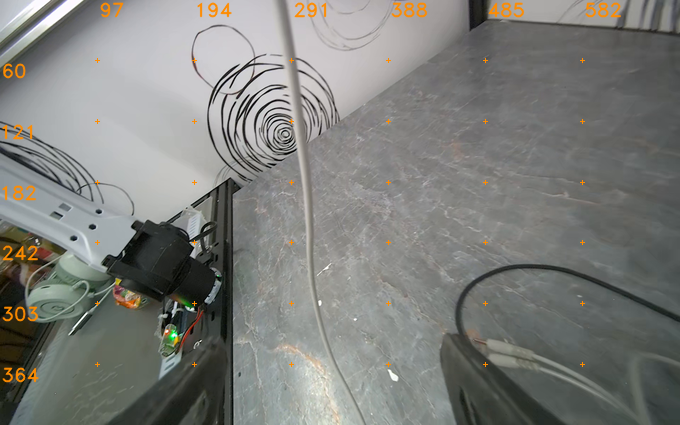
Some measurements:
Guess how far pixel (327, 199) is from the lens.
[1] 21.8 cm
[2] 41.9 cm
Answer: [2]
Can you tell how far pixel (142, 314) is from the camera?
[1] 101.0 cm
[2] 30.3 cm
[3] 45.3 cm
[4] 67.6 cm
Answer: [3]
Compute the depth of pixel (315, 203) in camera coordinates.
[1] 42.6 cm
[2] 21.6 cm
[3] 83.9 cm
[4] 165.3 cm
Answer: [1]
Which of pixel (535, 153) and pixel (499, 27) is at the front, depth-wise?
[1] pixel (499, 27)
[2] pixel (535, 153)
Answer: [2]
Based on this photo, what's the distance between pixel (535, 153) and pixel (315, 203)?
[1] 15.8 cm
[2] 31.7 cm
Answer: [2]
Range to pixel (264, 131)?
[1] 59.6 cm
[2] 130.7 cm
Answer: [1]
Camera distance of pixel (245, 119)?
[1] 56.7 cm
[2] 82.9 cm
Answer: [1]
